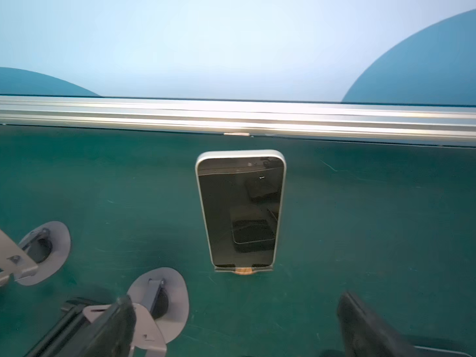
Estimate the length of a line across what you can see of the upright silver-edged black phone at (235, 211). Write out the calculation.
Real size: about 7.0 cm
Opposite edges: (202, 211), (280, 211)
Size in pixels = 280 - 202 = 78 px
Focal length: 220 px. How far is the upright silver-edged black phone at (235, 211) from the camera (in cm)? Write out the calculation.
Distance from the camera = focal length * real size / size in pixels = 220 * 7.0 / 78 = 19.7 cm
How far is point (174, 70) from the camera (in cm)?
32.6
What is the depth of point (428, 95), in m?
0.29
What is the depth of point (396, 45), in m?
0.25
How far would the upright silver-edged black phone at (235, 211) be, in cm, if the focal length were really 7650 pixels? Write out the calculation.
Distance from the camera = focal length * real size / size in pixels = 7650 * 7.0 / 78 = 686.5 cm
